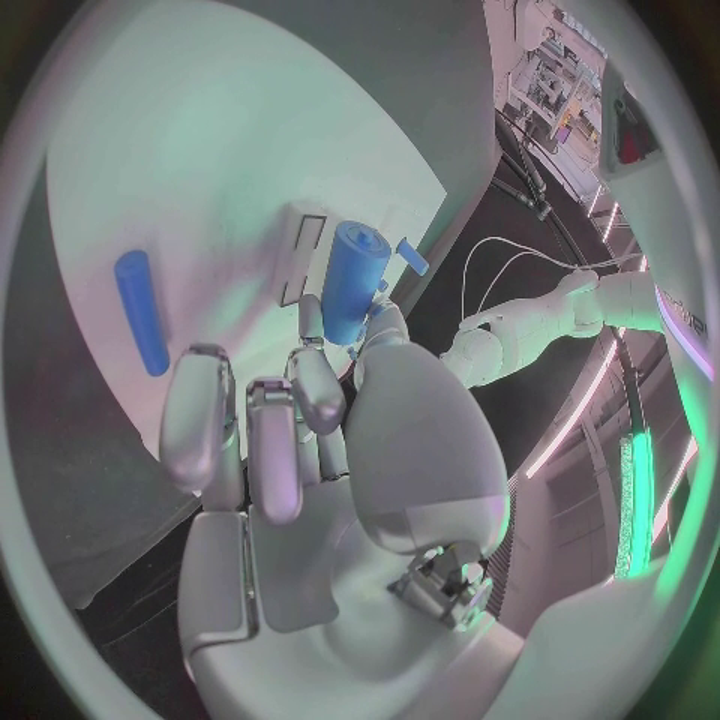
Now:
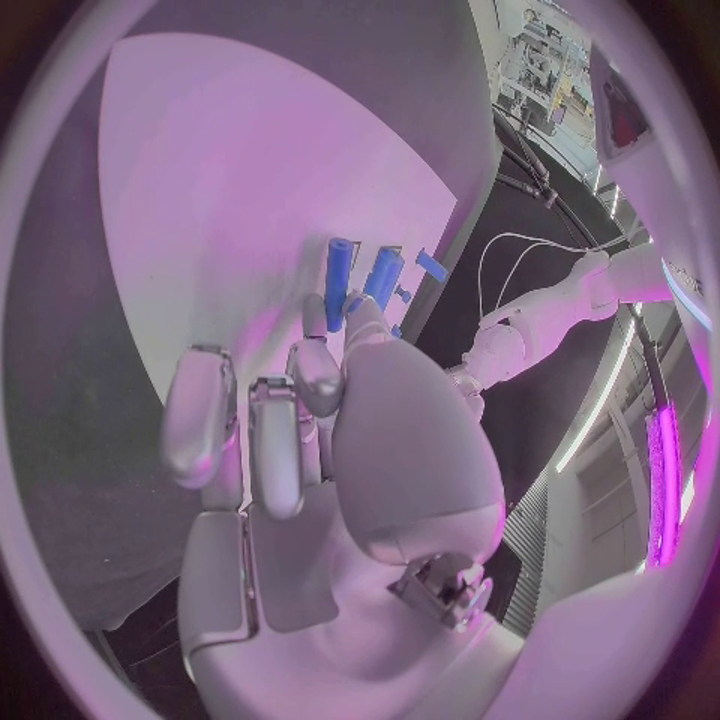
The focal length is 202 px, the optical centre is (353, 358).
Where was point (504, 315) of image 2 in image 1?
[485, 320]
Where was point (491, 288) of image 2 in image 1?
[474, 291]
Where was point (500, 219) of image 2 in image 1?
[491, 223]
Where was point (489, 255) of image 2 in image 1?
[476, 257]
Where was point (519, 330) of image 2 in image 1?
[499, 337]
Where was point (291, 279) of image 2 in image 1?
[251, 255]
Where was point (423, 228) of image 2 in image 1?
[408, 218]
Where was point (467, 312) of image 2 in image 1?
[446, 312]
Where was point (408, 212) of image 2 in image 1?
[392, 197]
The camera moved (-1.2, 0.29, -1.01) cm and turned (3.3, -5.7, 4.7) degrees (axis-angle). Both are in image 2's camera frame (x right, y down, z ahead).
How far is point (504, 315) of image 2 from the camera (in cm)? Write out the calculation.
Same point in image 1: (485, 320)
Lens distortion: too large to triangulate
Estimated depth: about 35.6 cm
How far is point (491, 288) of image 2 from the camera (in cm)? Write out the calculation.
Same point in image 1: (474, 291)
Lens distortion: too large to triangulate
Estimated depth: about 58.6 cm
